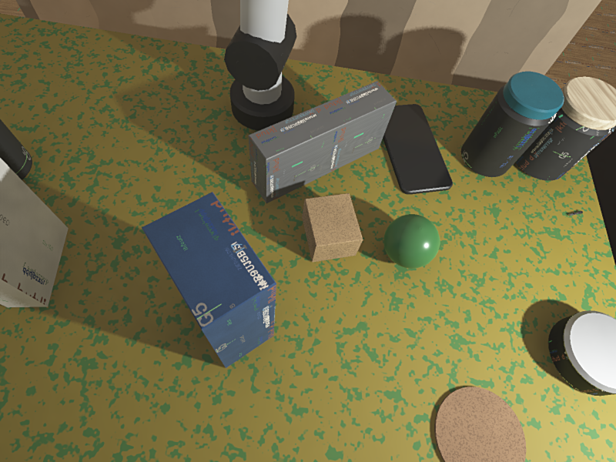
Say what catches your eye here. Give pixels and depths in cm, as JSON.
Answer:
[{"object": "box", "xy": [331, 227], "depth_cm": 43.9}, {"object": "jar", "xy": [572, 129], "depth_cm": 46.8}]

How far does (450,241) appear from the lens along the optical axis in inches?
19.48

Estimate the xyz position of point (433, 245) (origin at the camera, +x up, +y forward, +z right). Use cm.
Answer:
(-1.5, 42.8, 13.6)

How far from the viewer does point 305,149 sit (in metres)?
0.45

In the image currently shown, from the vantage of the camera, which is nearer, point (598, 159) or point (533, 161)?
point (533, 161)

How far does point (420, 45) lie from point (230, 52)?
42.0 centimetres

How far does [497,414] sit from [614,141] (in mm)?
550

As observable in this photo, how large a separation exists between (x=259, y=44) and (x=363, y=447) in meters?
0.43

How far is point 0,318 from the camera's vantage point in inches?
15.98

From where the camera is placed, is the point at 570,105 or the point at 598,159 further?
the point at 598,159

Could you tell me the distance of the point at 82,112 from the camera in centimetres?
53.7

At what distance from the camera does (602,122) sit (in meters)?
0.45

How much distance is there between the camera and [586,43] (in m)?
2.27

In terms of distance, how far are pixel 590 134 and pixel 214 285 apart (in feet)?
1.53

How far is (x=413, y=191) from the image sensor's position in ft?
1.69

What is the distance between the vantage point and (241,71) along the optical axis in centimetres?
47.1

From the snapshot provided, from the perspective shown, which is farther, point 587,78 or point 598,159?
point 598,159

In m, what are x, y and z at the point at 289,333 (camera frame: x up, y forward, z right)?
(-0.111, 0.425, -0.019)
